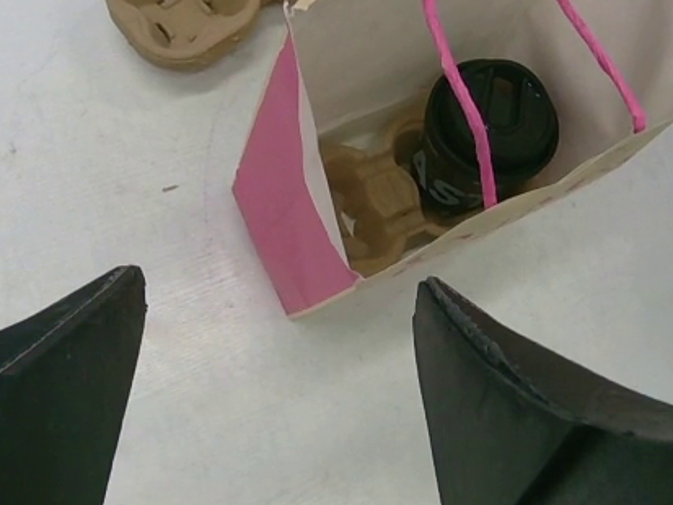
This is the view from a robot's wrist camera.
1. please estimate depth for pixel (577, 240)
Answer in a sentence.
Its depth is about 53.4 cm.
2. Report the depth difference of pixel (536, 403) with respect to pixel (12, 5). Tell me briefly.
Close to -41.8 cm.
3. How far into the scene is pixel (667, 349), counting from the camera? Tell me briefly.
Looks like 52.7 cm.
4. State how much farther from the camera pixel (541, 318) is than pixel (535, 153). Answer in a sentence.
It's 10.9 cm deeper.
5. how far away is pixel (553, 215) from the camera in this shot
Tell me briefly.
Looks like 53.5 cm.
